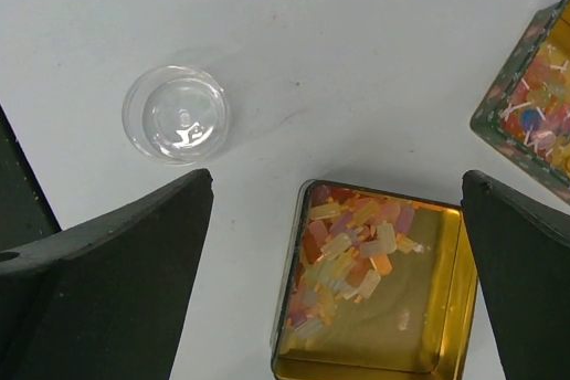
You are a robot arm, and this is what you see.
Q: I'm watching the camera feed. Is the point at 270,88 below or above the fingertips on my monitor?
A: above
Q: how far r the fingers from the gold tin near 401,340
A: 343 mm
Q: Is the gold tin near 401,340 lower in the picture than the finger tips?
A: yes
